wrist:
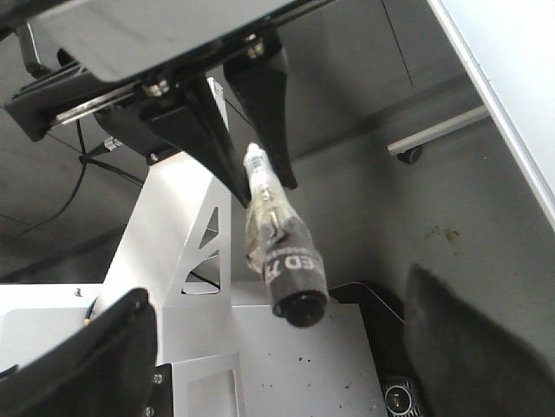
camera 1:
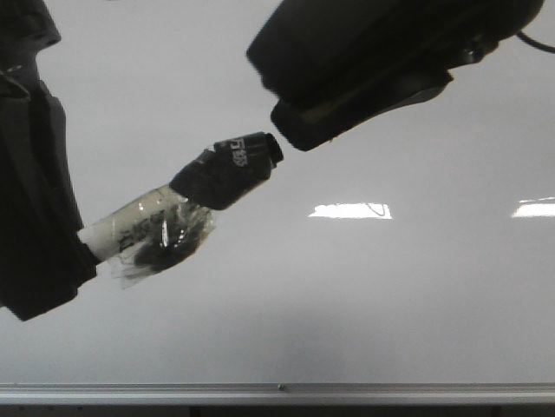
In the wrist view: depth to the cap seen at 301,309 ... 12.7 cm
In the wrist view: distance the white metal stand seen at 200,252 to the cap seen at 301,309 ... 41.0 cm
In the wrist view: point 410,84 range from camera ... 110.1 cm
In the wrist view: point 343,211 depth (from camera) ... 123.7 cm
